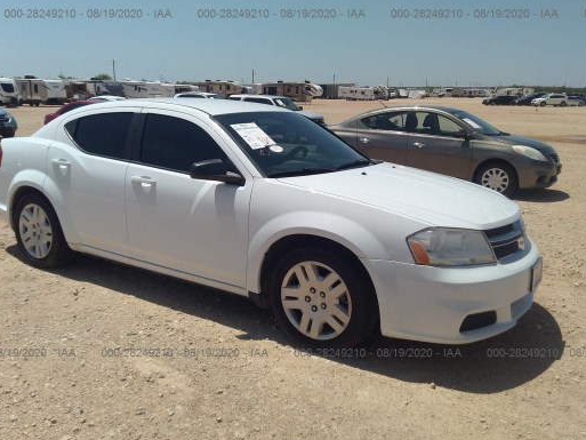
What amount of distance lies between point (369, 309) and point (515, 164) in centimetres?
685

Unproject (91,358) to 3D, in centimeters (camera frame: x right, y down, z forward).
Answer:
(-132, 91, 363)

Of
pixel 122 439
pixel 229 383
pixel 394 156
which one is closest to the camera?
pixel 122 439

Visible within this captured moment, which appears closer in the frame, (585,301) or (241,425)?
(241,425)

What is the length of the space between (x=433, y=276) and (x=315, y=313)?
832 millimetres

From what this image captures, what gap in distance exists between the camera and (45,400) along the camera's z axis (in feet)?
10.4

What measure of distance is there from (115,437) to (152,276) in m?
2.43

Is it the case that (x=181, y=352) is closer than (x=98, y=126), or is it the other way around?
(x=181, y=352)

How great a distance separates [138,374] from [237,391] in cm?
65

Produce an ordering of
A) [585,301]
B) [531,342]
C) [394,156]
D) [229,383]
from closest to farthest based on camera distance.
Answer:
[229,383], [531,342], [585,301], [394,156]

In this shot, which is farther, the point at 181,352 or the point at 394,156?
the point at 394,156

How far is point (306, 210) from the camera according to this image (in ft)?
11.9

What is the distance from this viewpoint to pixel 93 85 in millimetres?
51616

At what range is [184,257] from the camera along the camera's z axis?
164 inches

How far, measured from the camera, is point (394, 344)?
153 inches

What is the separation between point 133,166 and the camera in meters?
4.44

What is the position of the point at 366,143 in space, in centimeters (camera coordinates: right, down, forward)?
(136, -143, 1030)

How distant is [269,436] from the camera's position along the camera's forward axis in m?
2.90

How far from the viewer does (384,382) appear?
3421mm

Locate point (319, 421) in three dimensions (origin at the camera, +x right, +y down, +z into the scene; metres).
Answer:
(0.14, 1.09, 3.02)

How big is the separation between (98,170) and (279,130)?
1.55 meters

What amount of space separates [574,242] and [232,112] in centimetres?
445

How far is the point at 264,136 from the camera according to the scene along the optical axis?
14.1ft
